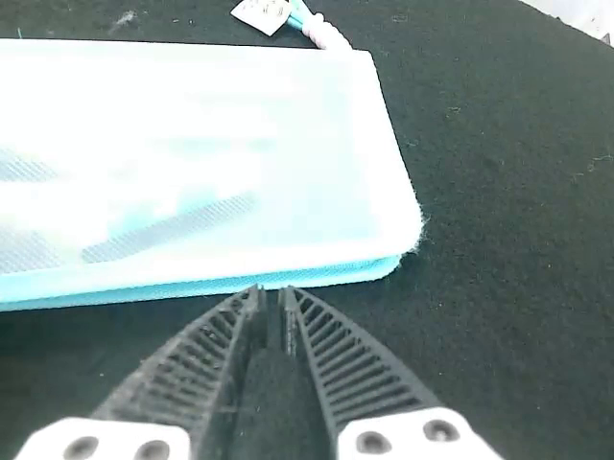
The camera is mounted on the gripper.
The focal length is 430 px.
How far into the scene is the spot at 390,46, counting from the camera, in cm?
It's 28.2 cm away.
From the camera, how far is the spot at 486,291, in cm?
21.3 cm, roughly.
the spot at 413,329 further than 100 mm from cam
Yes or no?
Yes
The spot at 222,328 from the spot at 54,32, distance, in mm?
They're about 216 mm apart.
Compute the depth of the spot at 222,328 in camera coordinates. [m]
I'd say 0.109 m.
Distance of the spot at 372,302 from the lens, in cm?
The depth is 19.9 cm.
